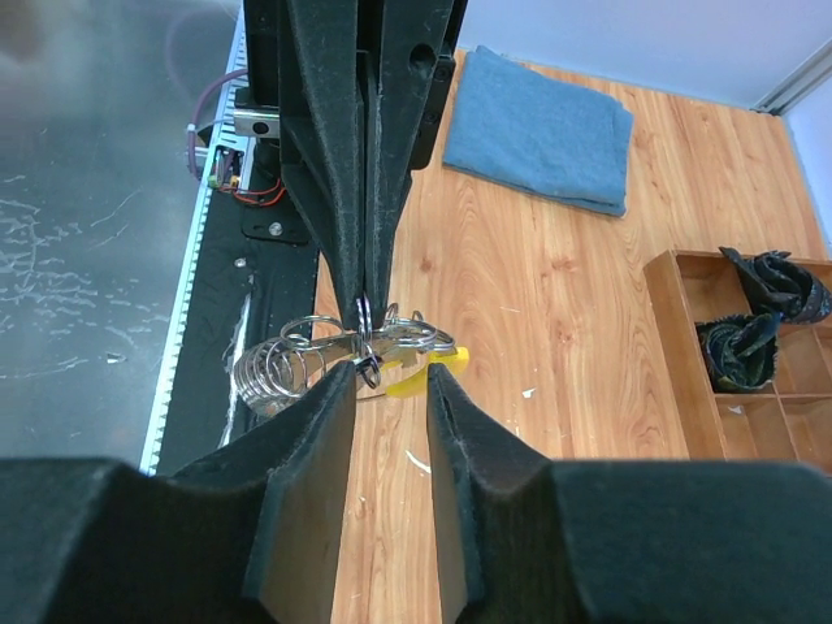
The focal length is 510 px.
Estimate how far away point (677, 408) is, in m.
0.561
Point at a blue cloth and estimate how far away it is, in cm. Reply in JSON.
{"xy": [533, 133], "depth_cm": 64.9}
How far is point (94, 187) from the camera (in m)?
0.503
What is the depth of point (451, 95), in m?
0.663
